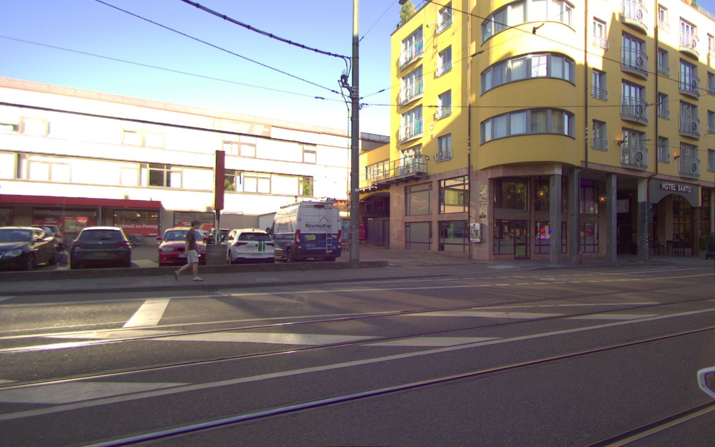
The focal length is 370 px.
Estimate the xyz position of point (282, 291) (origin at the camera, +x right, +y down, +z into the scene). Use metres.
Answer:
(-2.63, 2.11, 12.38)

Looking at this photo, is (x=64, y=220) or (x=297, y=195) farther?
(x=297, y=195)

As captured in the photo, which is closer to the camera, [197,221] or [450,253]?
[450,253]

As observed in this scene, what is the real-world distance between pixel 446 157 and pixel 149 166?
2233cm

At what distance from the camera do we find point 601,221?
2565 cm

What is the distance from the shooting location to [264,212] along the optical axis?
3247 centimetres

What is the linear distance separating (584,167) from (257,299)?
18244mm

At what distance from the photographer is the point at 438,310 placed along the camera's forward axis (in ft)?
29.5

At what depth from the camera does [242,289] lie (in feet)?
41.6

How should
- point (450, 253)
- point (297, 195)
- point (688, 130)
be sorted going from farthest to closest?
point (297, 195) > point (688, 130) > point (450, 253)

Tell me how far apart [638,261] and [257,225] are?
27.7 metres

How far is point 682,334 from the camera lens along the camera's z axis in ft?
20.7

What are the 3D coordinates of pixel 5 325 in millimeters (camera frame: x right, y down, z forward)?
(-8212, 2195, 8474)

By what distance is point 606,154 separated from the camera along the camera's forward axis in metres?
20.9

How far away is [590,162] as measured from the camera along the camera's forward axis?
2019 cm

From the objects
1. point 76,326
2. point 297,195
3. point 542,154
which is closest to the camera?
point 76,326

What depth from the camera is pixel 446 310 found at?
896 centimetres

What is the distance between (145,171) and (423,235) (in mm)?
21656

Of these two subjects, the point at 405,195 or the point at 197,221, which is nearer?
the point at 405,195

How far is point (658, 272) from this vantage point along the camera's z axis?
16.6m

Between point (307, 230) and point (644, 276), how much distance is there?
45.8 ft

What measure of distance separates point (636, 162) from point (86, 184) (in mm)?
37026

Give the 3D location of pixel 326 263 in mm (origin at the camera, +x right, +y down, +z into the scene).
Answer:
(-1409, 1488, 15225)
